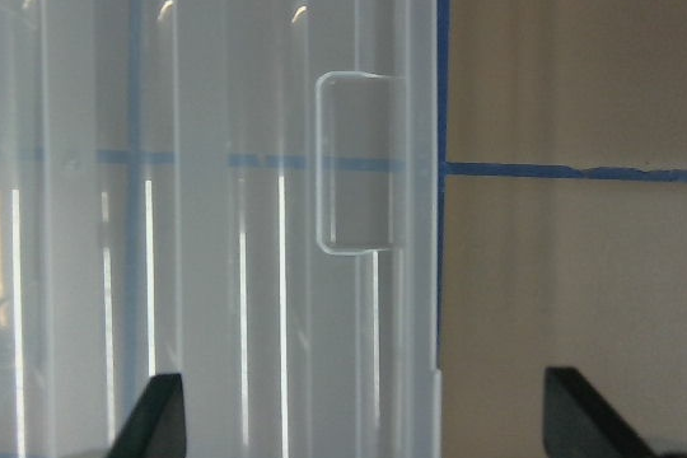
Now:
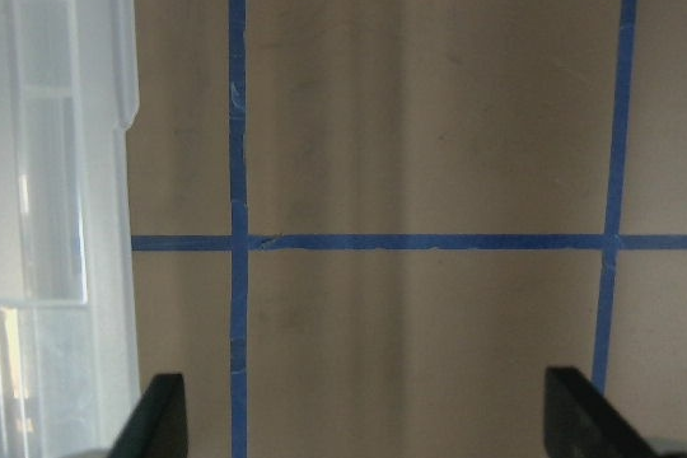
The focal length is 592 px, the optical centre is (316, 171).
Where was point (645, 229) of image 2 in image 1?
[469, 158]
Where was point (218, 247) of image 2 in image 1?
[117, 161]
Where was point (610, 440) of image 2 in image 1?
on the gripper
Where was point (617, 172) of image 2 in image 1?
[442, 110]
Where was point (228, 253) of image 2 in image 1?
[125, 167]
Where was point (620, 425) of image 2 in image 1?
on the gripper
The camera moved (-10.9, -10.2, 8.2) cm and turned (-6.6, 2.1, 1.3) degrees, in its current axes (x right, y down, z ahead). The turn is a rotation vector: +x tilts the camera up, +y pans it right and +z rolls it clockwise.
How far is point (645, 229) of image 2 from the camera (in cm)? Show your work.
In image 1: (469, 158)
Lens distortion: small
Corrected for the turn = (469, 158) rotated by (6.6, -2.1, -1.3) degrees = (446, 86)
Disparity in x = 446 − 645 = -199 px
Pixels from centre = 446 − 316 = 130 px
Depth = (focal length × move right − pixels from centre × move ahead) / disparity = (592 × (-10.9) − 130 × 8.2) / (-199) = (-6452.8 − 1066) / (-199) = -7518.8 / (-199) = 37.8 cm
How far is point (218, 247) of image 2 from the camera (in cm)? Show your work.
In image 1: (117, 161)
Lens distortion: small
Corrected for the turn = (117, 161) rotated by (6.6, -2.1, -1.3) degrees = (90, 97)
Disparity in y = 97 − 247 = -150 px
Pixels from centre = 97 − 171 = -74 px
Depth = (focal length × move down − pixels from centre × move ahead) / disparity = (592 × (-10.2) − (-74) × 8.2) / (-150) = (-6038.4 − (-606.8)) / (-150) = -5431.6 / (-150) = 36.2 cm
